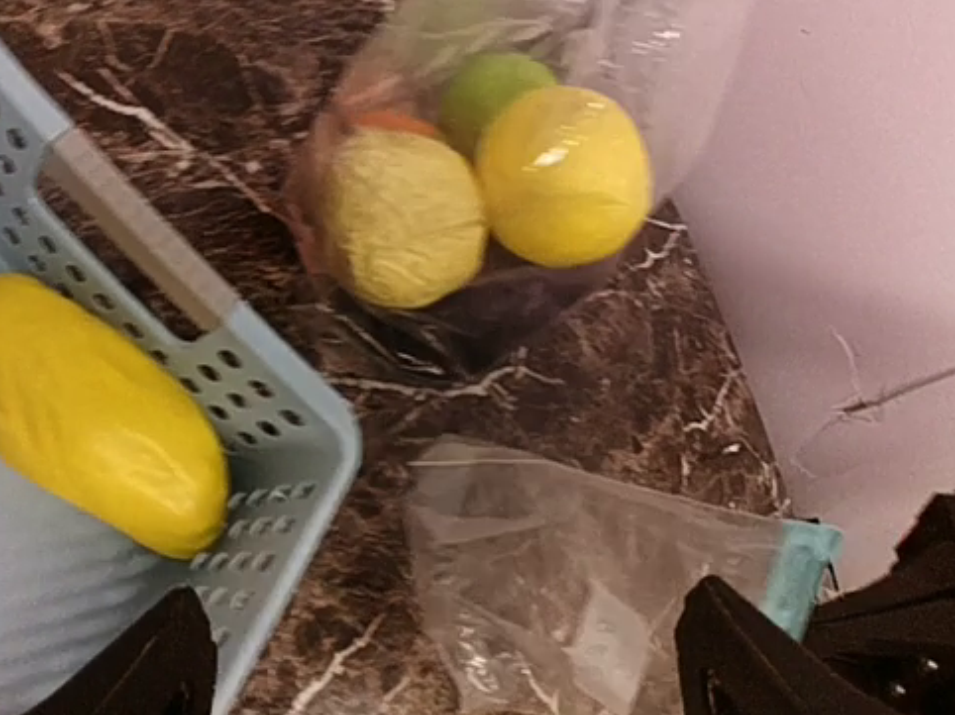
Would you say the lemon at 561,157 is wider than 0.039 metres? Yes
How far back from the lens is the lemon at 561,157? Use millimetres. I'd say 259 millimetres.
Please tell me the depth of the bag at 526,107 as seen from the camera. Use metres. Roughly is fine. Somewhere near 0.27 metres.
